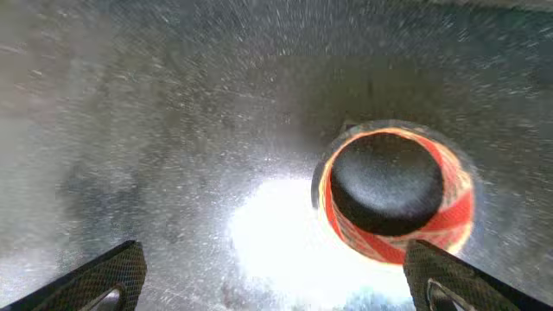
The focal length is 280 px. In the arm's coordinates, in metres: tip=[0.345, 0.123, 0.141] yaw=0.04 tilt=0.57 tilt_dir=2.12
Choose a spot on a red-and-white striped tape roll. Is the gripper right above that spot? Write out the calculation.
Red-and-white striped tape roll: pixel (393, 246)
Spot straight below the gripper: (314, 208)
Error right in the picture ≈ 0.048 m
Error up in the picture ≈ -0.024 m
Picture right, in the arm's axes = (cos(yaw), sin(yaw)) = (cos(0.04), sin(0.04)) = (0.999, 0.040)
Picture up, in the arm's axes = (-sin(yaw), cos(yaw)) = (-0.040, 0.999)
Move = error right · picture right + error up · picture up = 0.048 · (0.999, 0.040) + (-0.024) · (-0.040, 0.999) = (0.049, -0.022) m
Goal = tip + move = (0.345, 0.123) + (0.049, -0.022) = (0.394, 0.101) m
Distance to move = √(0.049² + (-0.022)²) = 0.054 m
Lined up (within 0.02 m)? 0.054 ≥ 0.02, so no
